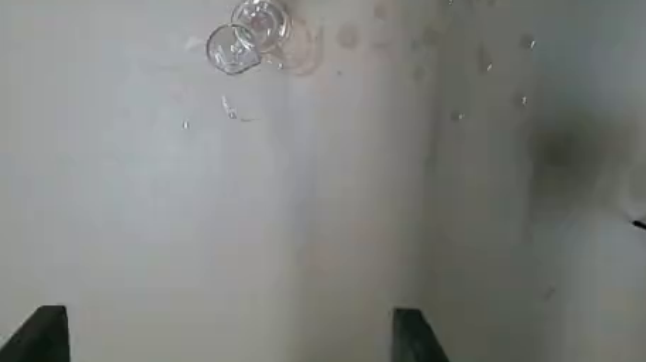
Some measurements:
How far does the cylinder @ (252, 36) sit from the gripper fingertips? Measure in millimeters.
430

